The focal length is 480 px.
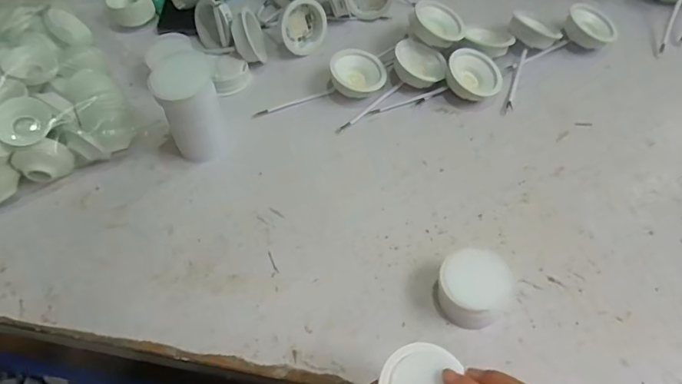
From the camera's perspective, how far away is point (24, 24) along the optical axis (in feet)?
2.02

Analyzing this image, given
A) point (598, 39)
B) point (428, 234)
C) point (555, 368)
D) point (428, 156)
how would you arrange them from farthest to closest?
point (598, 39) → point (428, 156) → point (428, 234) → point (555, 368)

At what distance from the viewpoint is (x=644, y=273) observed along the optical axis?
46.8 cm

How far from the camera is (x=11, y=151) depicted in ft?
1.69

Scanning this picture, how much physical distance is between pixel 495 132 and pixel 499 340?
0.829 ft

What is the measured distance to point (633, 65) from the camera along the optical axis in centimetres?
64.7

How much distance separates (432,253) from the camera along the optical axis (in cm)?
48.7

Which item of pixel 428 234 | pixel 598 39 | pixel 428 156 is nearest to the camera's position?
pixel 428 234

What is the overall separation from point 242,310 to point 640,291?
1.263ft

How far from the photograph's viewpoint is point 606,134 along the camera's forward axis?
1.851ft

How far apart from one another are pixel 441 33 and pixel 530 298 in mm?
355

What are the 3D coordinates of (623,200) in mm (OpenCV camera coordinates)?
(305, 9, 515)

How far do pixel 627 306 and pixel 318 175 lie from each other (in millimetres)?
337

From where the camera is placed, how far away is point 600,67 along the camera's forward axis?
630 mm

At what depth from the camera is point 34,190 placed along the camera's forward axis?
552 millimetres

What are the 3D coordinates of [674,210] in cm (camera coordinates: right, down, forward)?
(35.4, 2.0, 50.6)

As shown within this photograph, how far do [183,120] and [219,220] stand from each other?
0.390ft

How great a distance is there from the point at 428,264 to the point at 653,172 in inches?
11.21

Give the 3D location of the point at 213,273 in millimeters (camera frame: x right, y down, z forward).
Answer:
(-131, 83, 487)

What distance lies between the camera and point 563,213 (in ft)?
1.67

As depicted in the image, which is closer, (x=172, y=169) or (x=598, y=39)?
(x=172, y=169)

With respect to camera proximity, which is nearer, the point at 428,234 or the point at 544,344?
the point at 544,344

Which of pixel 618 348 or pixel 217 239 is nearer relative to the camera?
pixel 618 348
